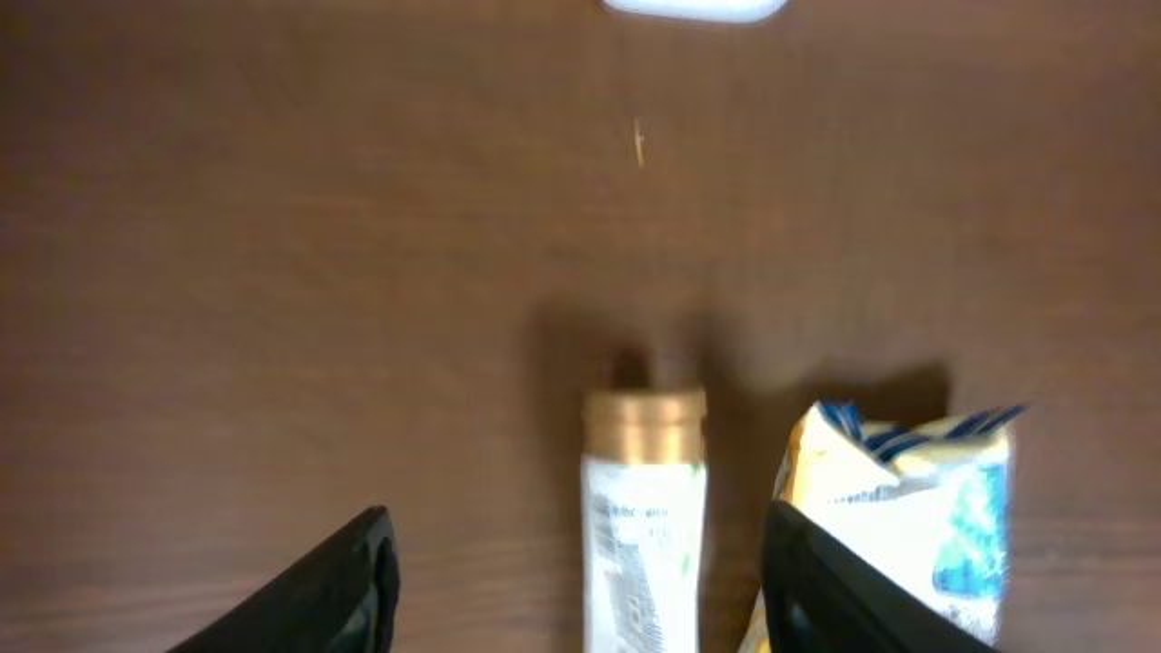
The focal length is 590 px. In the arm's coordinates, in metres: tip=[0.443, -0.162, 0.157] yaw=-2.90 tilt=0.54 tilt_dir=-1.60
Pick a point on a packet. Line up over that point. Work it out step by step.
Packet: pixel (897, 487)
Where the gripper would land: (520, 428)
Gap right in the image ~ 0.151 m
Gap up in the image ~ -0.021 m
Image right, in the arm's axes = (cos(yaw), sin(yaw)) = (cos(-2.90), sin(-2.90)) = (-0.971, -0.239)
Image up, in the arm's axes = (-sin(yaw), cos(yaw)) = (0.239, -0.971)
Move = gap right * image right + gap up * image up = 0.151 * (-0.971, -0.239) + (-0.021) * (0.239, -0.971) = (-0.152, -0.016) m
Target = tip + move = (0.443, -0.162) + (-0.152, -0.016) = (0.291, -0.178) m
Distance to move = sqrt((-0.152)**2 + (-0.016)**2) = 0.153 m
Lined up to begin with (within 0.02 m)? 0.153 >= 0.02, so no
